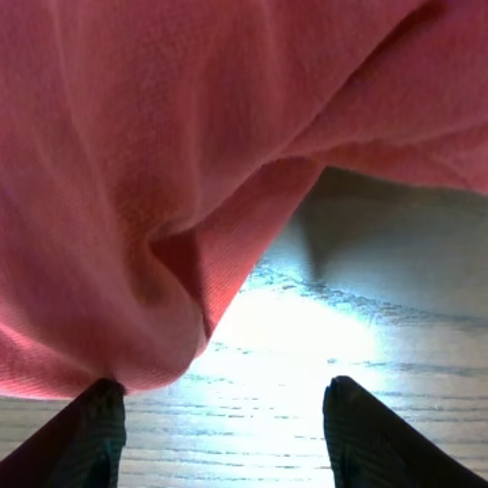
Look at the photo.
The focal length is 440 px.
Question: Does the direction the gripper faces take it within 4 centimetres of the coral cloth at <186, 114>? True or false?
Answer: false

